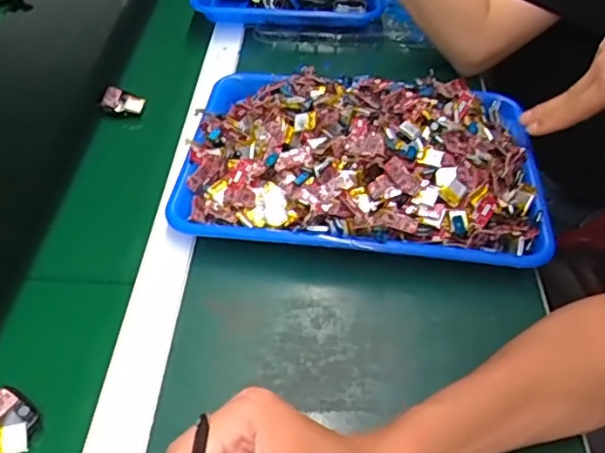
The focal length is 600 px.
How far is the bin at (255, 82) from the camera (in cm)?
57.9
